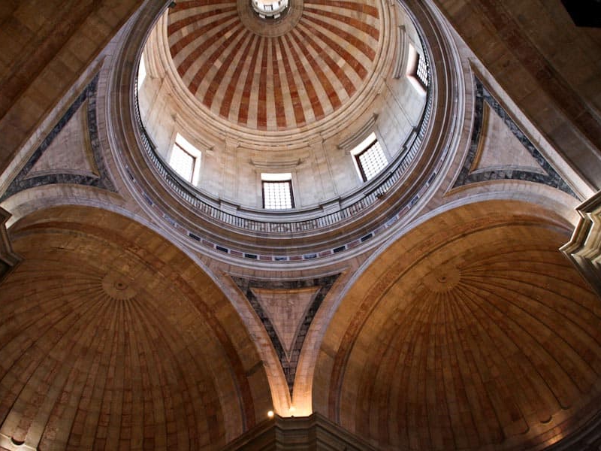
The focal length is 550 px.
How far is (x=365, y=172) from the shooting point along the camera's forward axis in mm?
17908

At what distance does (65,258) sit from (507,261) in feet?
35.1

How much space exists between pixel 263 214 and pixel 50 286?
20.8 feet

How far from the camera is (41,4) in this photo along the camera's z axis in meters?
8.89

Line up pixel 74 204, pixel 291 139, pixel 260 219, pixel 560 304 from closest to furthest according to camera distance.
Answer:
pixel 74 204, pixel 560 304, pixel 260 219, pixel 291 139

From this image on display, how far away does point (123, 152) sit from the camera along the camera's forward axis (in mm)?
13036

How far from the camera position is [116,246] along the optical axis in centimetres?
1319

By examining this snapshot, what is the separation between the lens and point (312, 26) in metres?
21.5

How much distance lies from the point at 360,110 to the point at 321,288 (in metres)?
7.64

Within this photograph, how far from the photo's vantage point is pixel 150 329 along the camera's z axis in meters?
14.4

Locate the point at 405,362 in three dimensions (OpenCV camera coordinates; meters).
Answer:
(2.80, 3.66, 14.79)

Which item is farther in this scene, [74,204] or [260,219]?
[260,219]

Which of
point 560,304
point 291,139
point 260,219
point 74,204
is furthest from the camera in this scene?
point 291,139

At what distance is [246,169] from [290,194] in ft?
5.84

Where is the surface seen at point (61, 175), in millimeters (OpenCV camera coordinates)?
(-4798, -1002, 11158)

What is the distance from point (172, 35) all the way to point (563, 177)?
46.8 feet

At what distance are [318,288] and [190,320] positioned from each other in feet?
11.1

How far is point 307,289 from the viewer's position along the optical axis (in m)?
14.4

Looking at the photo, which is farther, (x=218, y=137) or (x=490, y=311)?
(x=218, y=137)

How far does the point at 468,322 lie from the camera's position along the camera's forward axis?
48.0 feet

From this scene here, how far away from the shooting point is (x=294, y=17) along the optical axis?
21486mm

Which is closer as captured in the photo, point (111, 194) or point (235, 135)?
point (111, 194)

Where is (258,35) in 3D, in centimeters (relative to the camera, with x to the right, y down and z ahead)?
(-164, -745, 2179)
